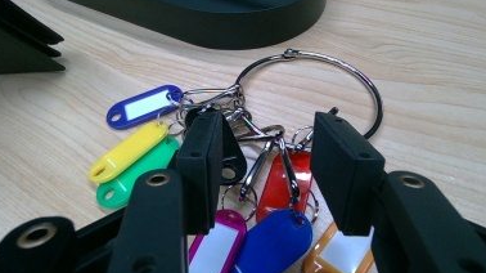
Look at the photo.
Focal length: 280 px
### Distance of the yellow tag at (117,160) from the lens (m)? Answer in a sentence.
Measured from the camera, the yellow tag at (117,160) is 0.142m away.

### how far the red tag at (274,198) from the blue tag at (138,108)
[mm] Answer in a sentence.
The vector from the red tag at (274,198) to the blue tag at (138,108) has a length of 96mm.

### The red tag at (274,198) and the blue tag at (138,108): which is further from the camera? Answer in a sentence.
As for the red tag at (274,198) and the blue tag at (138,108), the farther away is the blue tag.

